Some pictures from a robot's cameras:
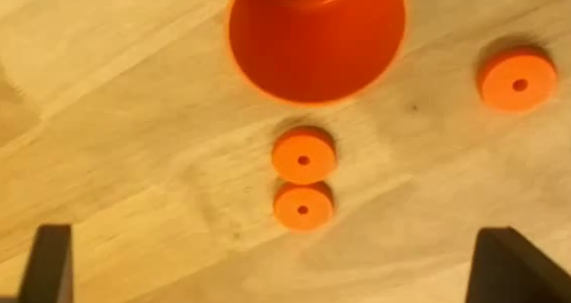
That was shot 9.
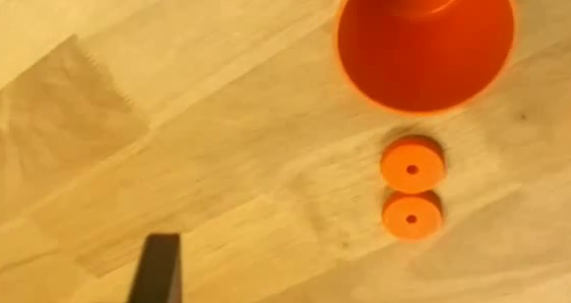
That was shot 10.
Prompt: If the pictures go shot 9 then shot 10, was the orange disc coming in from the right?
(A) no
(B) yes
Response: A

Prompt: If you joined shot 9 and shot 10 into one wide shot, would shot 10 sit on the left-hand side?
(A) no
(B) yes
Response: B

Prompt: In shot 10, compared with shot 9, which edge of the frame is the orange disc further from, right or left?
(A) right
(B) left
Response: B

